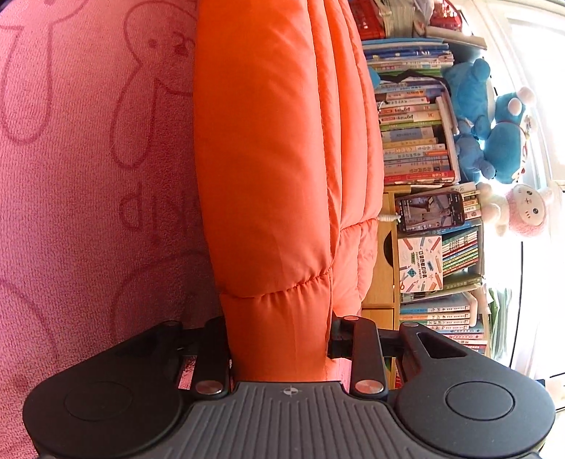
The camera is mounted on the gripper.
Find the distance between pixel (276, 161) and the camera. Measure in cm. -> It's about 7.2 centimetres away.
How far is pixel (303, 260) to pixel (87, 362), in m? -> Around 0.070 metres.
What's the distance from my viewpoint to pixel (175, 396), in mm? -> Maybe 49 millimetres.
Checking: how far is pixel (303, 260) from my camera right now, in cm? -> It's about 7.8 centimetres away.
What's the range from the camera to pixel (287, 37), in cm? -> Maybe 6.9 centimetres.
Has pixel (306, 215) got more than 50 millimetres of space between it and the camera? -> Yes
